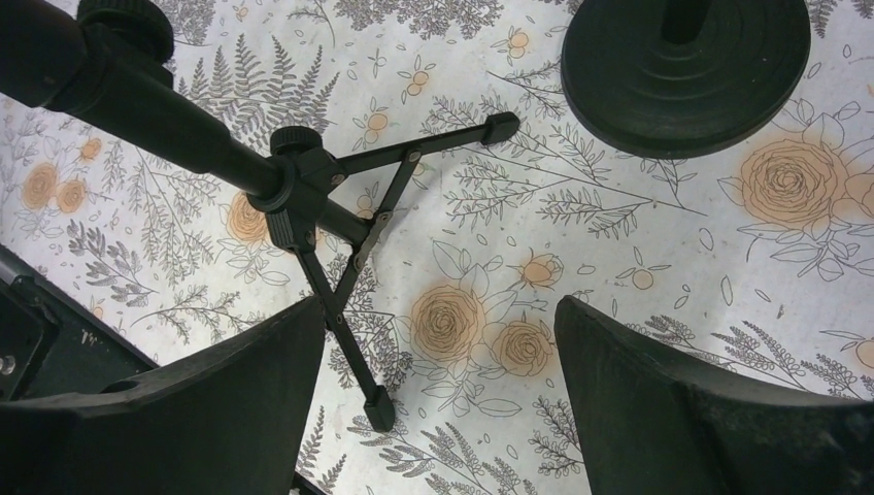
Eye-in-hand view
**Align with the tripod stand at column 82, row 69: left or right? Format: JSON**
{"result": "left"}

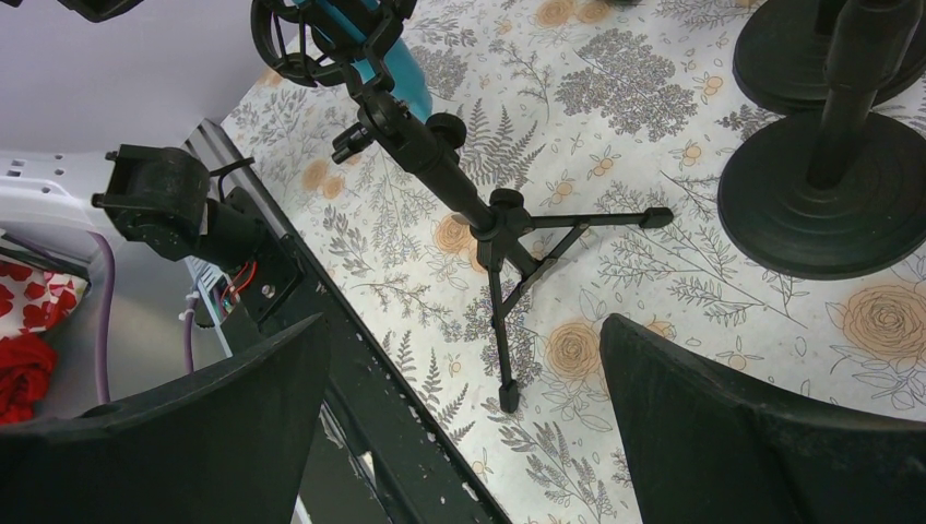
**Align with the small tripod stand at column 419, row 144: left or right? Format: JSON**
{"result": "left"}

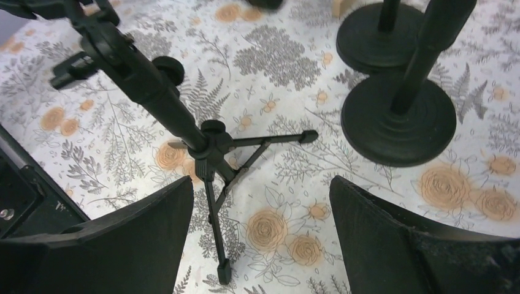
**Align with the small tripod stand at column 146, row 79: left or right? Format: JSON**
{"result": "left"}

